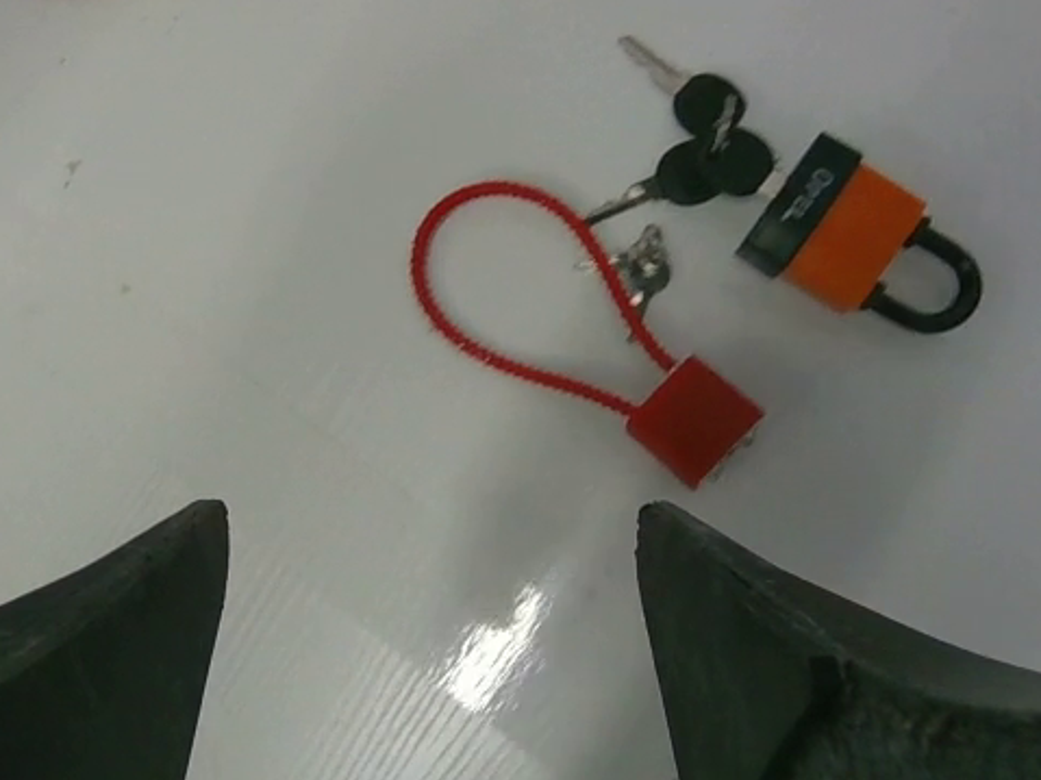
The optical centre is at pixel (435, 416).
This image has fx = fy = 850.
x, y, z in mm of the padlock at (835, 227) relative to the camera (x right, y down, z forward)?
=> (126, -60, 268)
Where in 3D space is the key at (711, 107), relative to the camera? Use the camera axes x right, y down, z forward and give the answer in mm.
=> (97, -108, 297)
